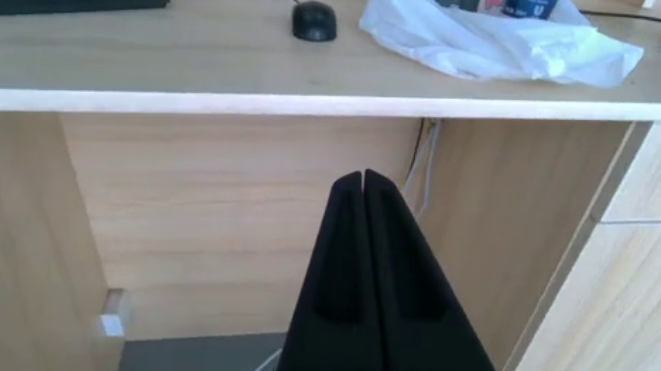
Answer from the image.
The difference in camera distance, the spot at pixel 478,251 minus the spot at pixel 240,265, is -0.282 m.
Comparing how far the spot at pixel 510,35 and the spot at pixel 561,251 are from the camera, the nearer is the spot at pixel 510,35.
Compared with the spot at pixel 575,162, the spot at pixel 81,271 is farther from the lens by 0.335 m.
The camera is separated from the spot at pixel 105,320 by 0.972 m.
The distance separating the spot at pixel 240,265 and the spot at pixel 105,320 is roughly 0.312 m.
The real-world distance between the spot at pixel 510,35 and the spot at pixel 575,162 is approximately 0.214 m.
